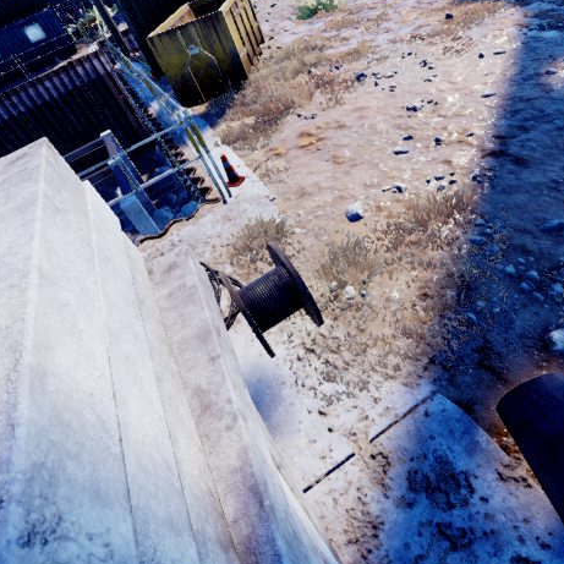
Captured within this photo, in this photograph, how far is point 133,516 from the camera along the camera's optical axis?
34.5 inches

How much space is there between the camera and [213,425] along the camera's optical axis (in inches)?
64.5

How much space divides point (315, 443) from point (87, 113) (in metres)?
28.1

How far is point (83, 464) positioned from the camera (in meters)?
0.80

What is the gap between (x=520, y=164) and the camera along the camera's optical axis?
13.8ft

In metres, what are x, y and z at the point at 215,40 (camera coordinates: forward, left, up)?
(8.51, 1.44, 5.38)

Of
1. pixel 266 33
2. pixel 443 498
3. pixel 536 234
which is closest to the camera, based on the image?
pixel 443 498

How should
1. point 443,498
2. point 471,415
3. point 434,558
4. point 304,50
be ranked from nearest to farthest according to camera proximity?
point 434,558
point 443,498
point 471,415
point 304,50

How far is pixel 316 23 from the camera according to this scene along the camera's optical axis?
11.9m

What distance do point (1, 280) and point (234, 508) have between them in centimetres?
101

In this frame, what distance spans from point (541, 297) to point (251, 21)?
11.1 m

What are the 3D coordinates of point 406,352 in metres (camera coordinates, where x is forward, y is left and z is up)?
(3.10, -1.01, -0.56)

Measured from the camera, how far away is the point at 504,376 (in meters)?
2.77

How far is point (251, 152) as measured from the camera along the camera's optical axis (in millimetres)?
6816

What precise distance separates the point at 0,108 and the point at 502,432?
97.1ft

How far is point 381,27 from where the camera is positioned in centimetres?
958

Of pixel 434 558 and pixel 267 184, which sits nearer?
pixel 434 558

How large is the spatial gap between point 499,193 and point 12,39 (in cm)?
3018

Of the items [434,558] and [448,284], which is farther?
[448,284]

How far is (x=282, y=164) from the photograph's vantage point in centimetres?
615

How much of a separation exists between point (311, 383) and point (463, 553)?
4.89 ft

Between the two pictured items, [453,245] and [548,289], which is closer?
[548,289]

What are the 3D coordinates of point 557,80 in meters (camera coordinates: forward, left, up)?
(4.97, -3.80, 2.78)
